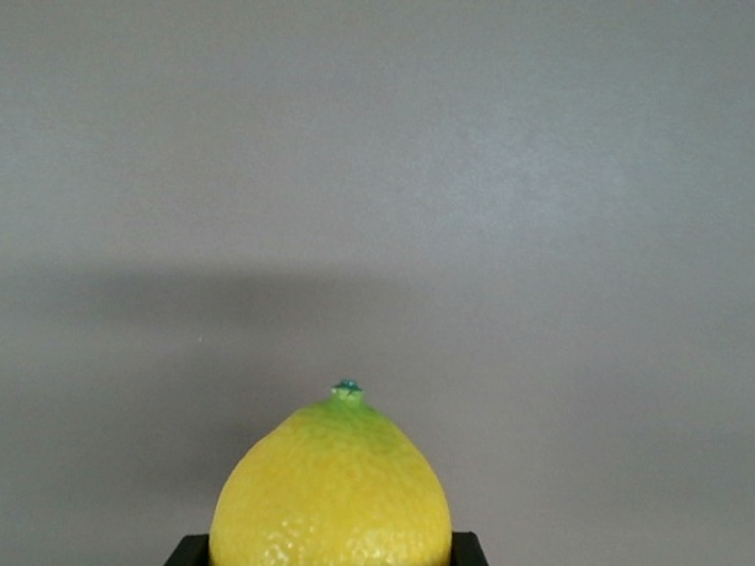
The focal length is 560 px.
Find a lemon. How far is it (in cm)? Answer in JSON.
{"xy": [329, 534], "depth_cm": 12.1}
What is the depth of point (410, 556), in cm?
12.5
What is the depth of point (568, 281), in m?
0.31
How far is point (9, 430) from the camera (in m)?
0.33
